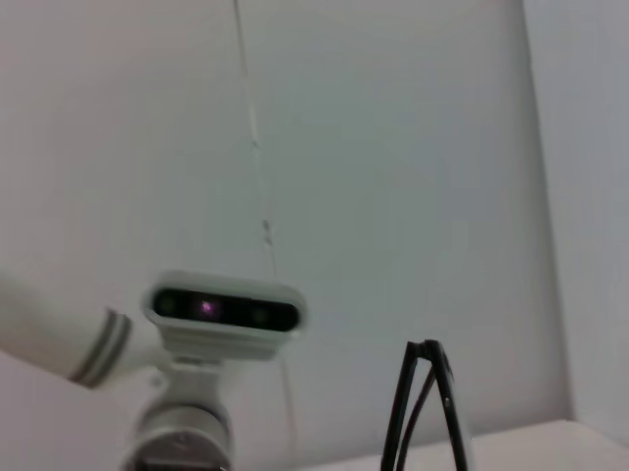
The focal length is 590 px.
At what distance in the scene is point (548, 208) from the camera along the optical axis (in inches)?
31.06

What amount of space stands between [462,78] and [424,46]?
62 millimetres

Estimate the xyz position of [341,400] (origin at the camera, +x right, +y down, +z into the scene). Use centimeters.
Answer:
(2.5, 20.5, 74.5)

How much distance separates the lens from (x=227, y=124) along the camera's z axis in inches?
27.30

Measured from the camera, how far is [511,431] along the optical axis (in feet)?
2.622

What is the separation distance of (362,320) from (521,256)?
0.228m

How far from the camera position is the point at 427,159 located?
74.6 cm

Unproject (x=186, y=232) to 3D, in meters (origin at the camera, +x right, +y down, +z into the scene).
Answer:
(-0.157, -0.006, 0.693)

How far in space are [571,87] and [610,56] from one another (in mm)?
71

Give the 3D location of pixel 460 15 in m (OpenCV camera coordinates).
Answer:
(0.172, -0.275, 0.742)

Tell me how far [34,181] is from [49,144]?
0.043 metres

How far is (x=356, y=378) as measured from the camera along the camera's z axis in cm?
74.7

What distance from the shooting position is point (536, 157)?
0.778 meters

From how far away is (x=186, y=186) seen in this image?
0.690 meters

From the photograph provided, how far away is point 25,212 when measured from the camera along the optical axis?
65.6 cm

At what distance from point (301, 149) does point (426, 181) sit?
0.163m

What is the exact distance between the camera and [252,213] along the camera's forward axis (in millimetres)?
707
